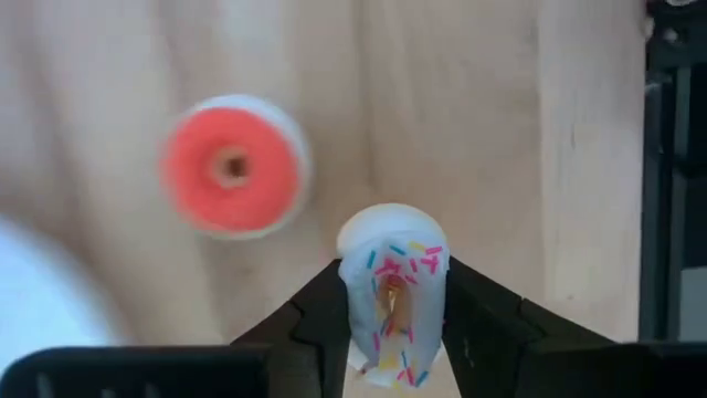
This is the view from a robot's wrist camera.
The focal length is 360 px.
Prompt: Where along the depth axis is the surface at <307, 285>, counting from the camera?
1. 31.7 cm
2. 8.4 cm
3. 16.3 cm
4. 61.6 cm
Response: 2

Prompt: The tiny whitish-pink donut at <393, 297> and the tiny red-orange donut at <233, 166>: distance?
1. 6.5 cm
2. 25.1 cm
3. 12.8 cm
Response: 1

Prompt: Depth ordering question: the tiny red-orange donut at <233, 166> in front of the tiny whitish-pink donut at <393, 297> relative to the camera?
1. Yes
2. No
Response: 2

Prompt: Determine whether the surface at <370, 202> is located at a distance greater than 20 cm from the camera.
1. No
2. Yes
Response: 1

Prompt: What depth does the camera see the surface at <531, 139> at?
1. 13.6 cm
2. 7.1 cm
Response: 1

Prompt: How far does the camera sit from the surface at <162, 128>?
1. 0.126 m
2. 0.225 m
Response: 1

